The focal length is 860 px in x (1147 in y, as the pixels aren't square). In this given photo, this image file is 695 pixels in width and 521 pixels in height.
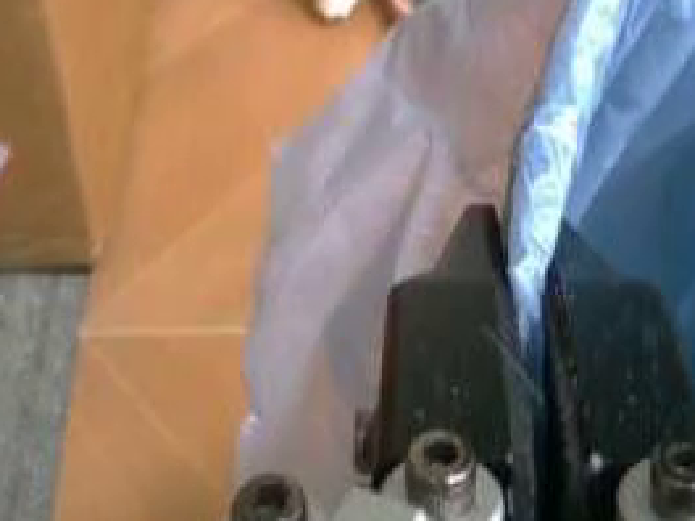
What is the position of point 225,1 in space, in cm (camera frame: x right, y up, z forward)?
(-11.4, 18.6, 83.2)

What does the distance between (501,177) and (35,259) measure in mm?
549

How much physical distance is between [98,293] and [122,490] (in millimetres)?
128

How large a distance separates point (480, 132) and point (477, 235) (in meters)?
0.033

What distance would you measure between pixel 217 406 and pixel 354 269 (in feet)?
1.475

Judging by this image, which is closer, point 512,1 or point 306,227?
point 512,1

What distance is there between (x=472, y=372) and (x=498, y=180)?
0.050 m

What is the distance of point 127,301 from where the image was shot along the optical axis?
0.637 meters

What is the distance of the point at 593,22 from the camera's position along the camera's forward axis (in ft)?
0.382

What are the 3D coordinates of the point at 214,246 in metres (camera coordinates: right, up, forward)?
(-0.099, 0.008, 0.668)

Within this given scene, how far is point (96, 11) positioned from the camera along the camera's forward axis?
2.016ft

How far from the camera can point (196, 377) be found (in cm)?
60.5

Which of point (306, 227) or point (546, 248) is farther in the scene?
point (306, 227)

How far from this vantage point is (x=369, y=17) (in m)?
0.831

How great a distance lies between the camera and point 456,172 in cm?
14.9

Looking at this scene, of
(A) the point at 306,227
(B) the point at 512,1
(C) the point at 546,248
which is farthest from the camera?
(A) the point at 306,227

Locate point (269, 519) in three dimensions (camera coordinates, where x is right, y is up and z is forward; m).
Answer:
(-0.007, -0.020, 0.087)

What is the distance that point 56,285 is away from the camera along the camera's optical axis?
0.640m

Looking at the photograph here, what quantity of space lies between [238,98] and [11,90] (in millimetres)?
237

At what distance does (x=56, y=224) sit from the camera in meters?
0.614

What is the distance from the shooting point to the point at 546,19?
14.2cm

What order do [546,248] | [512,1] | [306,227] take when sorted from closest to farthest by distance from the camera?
1. [546,248]
2. [512,1]
3. [306,227]
